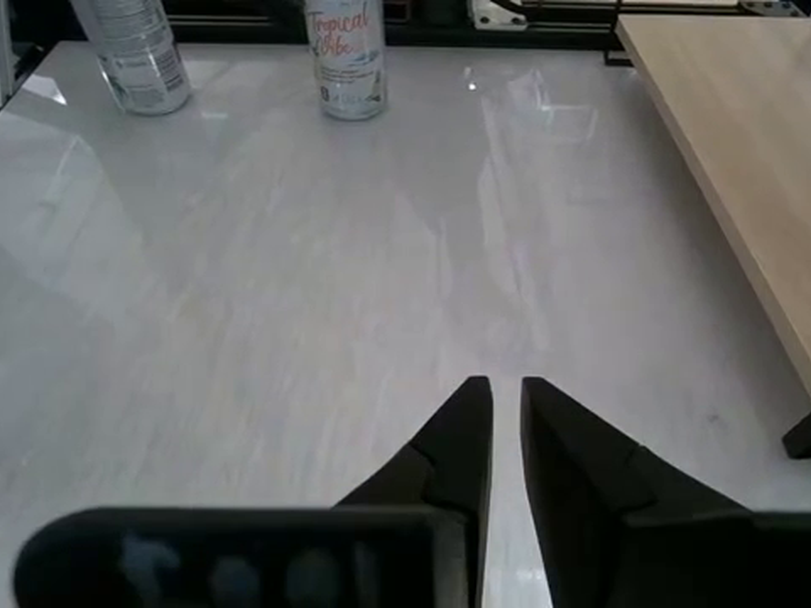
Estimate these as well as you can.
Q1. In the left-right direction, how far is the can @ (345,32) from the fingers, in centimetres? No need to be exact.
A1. left by 9

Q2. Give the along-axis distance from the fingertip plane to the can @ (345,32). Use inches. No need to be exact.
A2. 13

